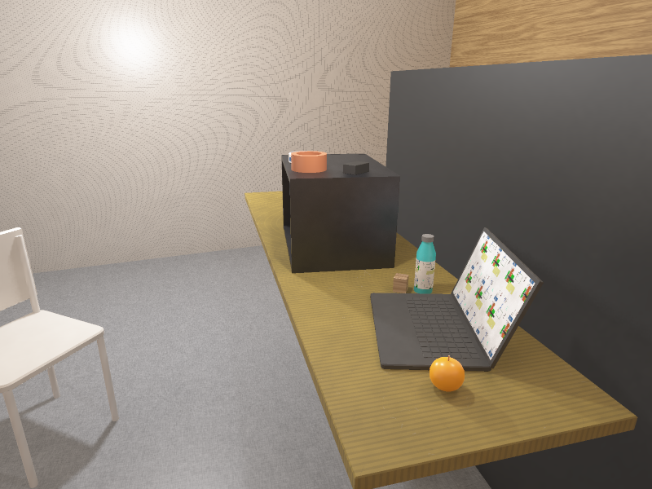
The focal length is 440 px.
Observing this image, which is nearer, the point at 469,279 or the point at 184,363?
the point at 469,279

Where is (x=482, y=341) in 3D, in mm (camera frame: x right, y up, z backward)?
(322, -201, -911)

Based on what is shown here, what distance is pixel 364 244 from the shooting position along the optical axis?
4.256 feet

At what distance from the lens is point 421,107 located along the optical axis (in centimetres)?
195.6

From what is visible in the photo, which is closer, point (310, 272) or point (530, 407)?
point (530, 407)

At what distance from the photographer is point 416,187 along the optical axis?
207.2 cm

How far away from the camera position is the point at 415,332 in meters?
0.966

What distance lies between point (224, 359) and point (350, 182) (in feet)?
5.163

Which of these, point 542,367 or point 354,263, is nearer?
point 542,367

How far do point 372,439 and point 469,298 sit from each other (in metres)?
0.467

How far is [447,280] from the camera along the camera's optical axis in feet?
4.115

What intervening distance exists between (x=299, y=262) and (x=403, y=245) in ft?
1.387

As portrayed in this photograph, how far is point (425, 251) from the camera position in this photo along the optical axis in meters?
1.135

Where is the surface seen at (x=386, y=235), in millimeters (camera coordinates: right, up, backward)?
(178, 28, -1298)

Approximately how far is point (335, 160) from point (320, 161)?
228 millimetres

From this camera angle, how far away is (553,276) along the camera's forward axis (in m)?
1.267

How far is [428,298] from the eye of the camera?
1119 mm
